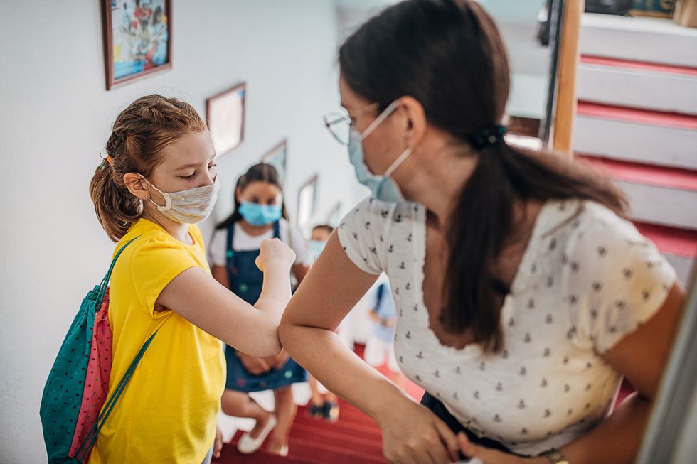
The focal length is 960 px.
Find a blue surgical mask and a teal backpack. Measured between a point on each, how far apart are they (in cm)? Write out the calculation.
Blue surgical mask: at (362, 169), depth ≈ 153.2 cm
Teal backpack: at (82, 380), depth ≈ 172.8 cm
Gap across the image ≈ 62.0 cm
Depth gap = 172.8 - 153.2 = 19.6 cm
Distance = √(gap across the image² + depth gap²) = √(62.0² + 19.6²) = 65.0 cm
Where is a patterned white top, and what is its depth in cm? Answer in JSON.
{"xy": [537, 320], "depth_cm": 142.0}
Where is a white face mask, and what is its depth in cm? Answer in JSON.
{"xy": [188, 203], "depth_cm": 175.2}
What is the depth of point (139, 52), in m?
2.535
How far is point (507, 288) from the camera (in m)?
1.431
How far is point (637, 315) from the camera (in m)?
1.326
